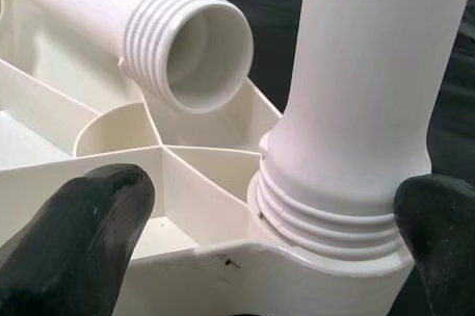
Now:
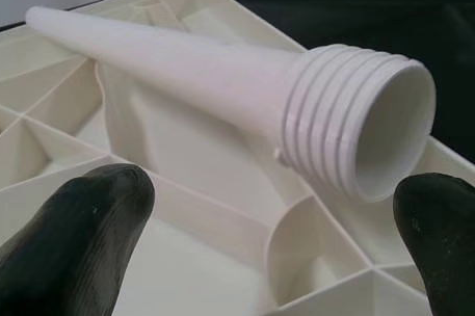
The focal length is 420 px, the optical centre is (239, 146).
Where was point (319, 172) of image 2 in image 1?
[142, 71]
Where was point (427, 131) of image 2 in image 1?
[245, 73]
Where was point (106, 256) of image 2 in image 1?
on the gripper
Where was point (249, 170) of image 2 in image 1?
[116, 102]
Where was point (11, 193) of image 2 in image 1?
out of view
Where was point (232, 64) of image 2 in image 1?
out of view
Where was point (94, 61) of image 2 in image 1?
out of view
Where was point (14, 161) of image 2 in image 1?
out of view
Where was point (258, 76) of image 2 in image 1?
out of view
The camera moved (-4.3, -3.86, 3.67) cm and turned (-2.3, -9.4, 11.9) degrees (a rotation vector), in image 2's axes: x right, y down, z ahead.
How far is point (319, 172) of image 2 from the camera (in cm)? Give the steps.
Match in image 1: (142, 71)
Lens distortion: small
With the camera's turn undone = (142, 71) rotated by (2.3, 9.4, -11.9) degrees = (197, 70)
Shift in x = 197 - 319 = -122 px
Pixels from centre = 197 - 239 = -42 px
Depth = (focal length * move right - pixels from centre * move ahead) / shift = (420 * (-4.3) - (-42) * 3.67) / (-122) = (-1806 - (-154.14)) / (-122) = -1651.86 / (-122) = 13.5 cm
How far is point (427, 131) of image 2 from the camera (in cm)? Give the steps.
Match in image 1: (245, 73)
Lens distortion: small
With the camera's turn undone = (245, 73) rotated by (2.3, 9.4, -11.9) degrees = (297, 48)
Shift in x = 297 - 427 = -130 px
Pixels from centre = 297 - 239 = 58 px
Depth = (focal length * move right - pixels from centre * move ahead) / shift = (420 * (-4.3) - 58 * 3.67) / (-130) = (-1806 - 212.86) / (-130) = -2018.86 / (-130) = 15.5 cm
